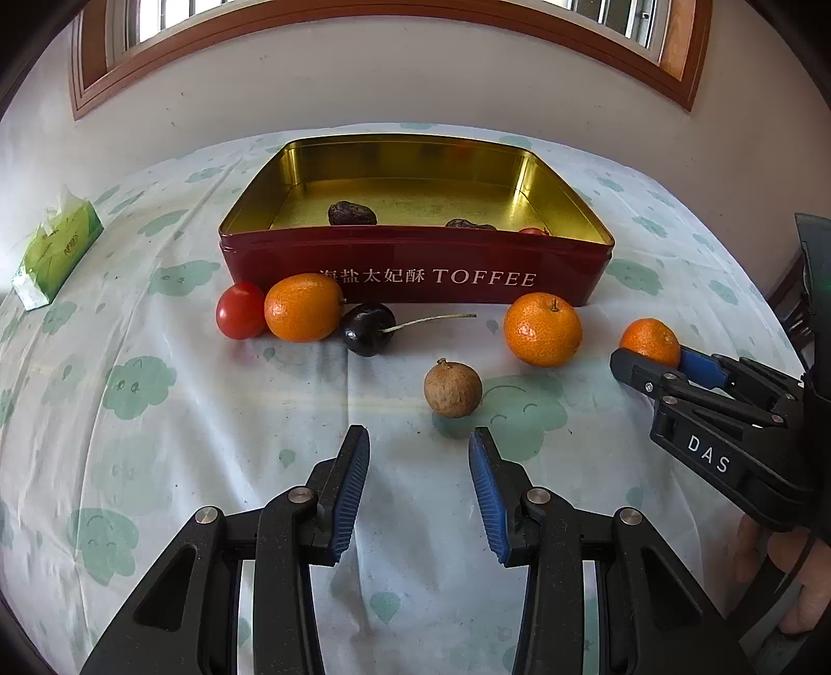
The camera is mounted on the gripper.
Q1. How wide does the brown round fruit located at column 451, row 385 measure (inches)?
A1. 1.0 inches

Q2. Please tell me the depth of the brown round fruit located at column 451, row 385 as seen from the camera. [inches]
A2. 5.1 inches

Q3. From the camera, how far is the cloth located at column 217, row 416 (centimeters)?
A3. 13.1 centimeters

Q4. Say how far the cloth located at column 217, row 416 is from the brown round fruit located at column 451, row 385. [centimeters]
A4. 11.2 centimeters

